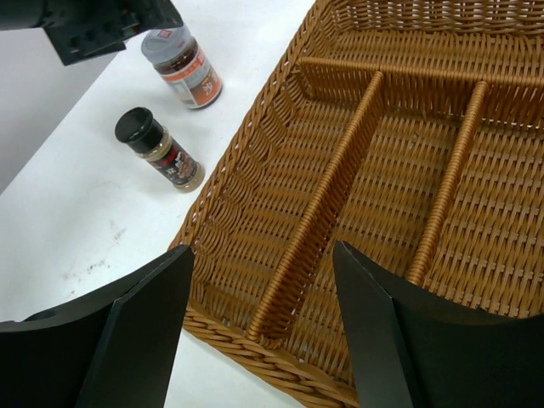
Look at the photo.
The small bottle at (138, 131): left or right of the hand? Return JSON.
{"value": "left"}
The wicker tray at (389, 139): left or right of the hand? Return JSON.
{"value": "right"}
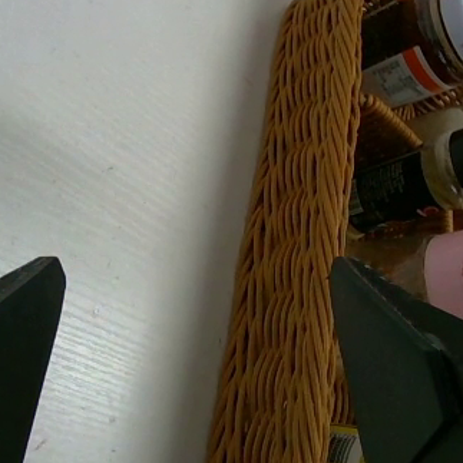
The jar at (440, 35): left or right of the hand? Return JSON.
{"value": "right"}
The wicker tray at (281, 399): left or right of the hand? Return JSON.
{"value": "right"}
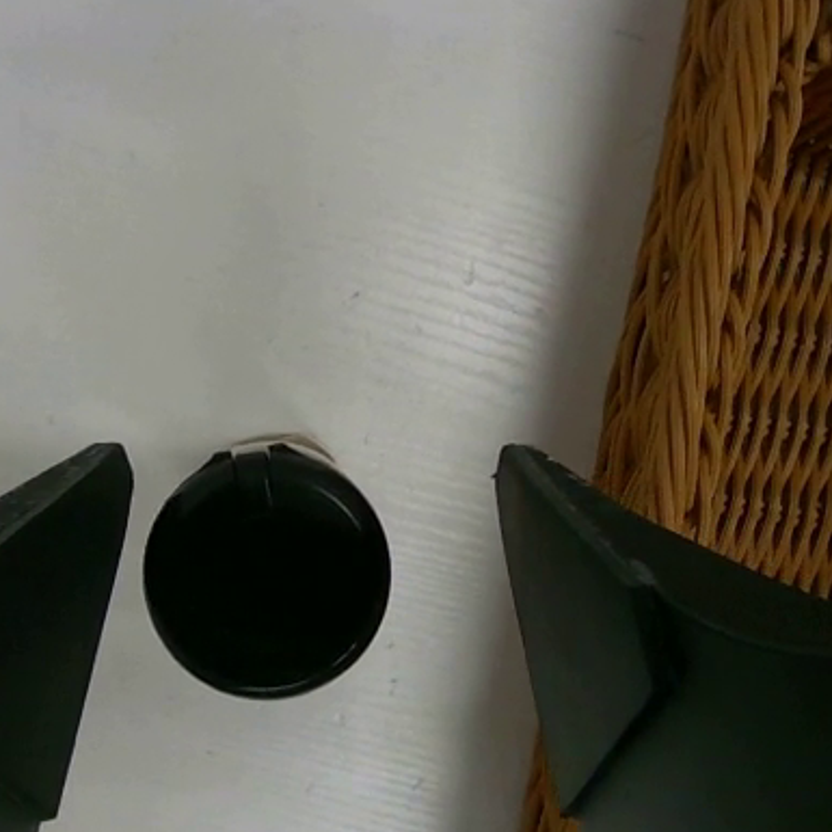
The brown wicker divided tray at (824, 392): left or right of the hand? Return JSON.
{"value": "right"}
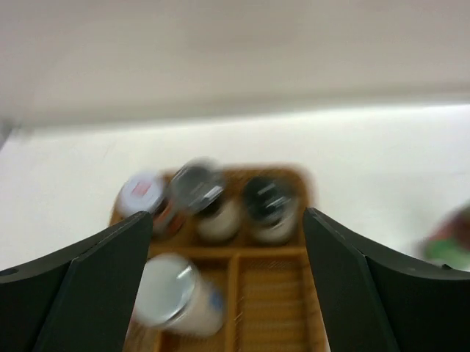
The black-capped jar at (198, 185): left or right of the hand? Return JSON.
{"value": "left"}
